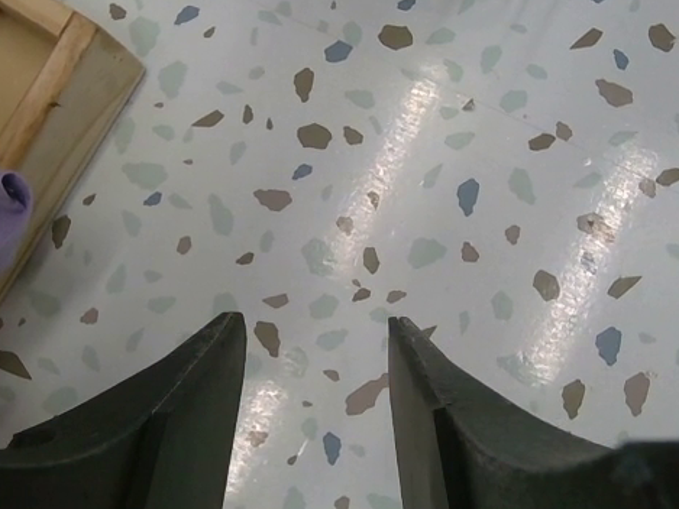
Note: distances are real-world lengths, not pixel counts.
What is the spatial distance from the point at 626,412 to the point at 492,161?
0.469ft

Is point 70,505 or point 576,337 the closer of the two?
point 70,505

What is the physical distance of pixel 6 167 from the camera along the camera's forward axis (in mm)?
267

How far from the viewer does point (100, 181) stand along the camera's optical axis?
0.319m

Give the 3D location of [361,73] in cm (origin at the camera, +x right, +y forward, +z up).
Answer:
(1.2, 30.7, 10.0)

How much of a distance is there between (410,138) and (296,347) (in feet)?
0.418

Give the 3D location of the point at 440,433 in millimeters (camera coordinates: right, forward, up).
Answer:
(14, 78, -25)

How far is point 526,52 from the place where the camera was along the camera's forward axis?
0.978 ft

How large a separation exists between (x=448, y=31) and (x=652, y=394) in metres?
0.216

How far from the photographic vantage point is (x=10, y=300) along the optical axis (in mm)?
319

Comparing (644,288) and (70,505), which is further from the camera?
(644,288)

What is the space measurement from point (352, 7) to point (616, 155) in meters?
0.163

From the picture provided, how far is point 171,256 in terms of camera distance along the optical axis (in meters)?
0.311

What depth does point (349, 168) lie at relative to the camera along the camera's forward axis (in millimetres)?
304

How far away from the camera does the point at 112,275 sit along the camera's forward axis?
31.4cm

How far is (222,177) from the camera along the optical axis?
311 millimetres

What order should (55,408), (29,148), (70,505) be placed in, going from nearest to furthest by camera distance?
(70,505), (29,148), (55,408)

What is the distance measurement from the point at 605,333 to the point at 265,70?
0.751 ft

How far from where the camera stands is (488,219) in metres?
0.294

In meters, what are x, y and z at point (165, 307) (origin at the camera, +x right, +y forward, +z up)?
(-0.095, 0.309, -0.029)

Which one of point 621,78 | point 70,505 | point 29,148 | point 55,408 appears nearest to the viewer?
point 70,505

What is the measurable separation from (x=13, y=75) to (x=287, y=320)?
21.4 centimetres

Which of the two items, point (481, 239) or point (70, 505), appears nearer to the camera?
point (70, 505)
